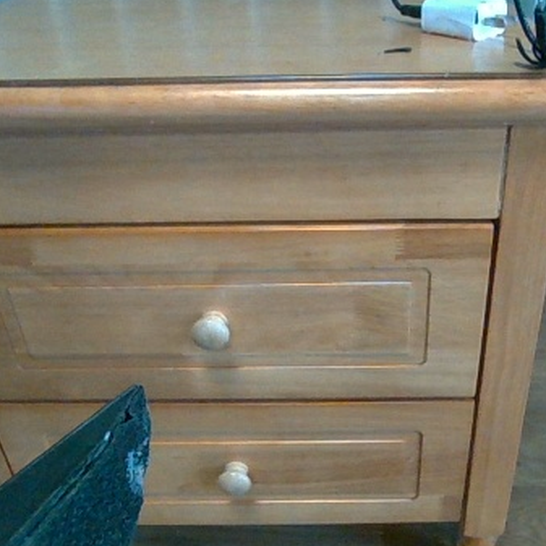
For the fingers to line up with the drawer at pixel 214,313, the hand should shift 3.9 in left.
